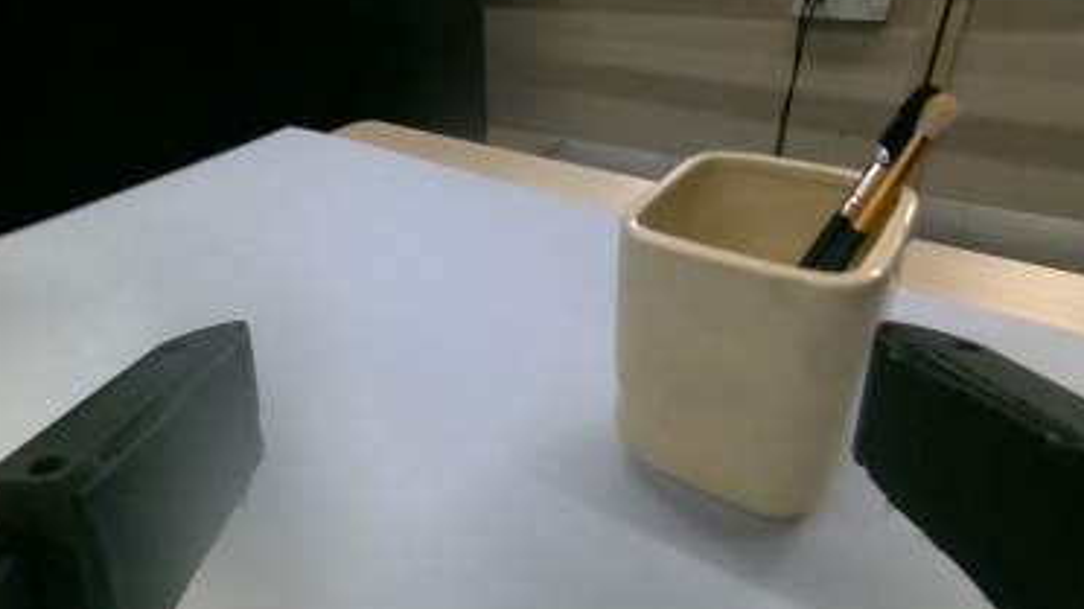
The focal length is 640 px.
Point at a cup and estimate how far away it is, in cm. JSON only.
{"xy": [750, 339], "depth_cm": 19.4}
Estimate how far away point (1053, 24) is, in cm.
104.7
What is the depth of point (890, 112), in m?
1.246
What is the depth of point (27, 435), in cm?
31.4
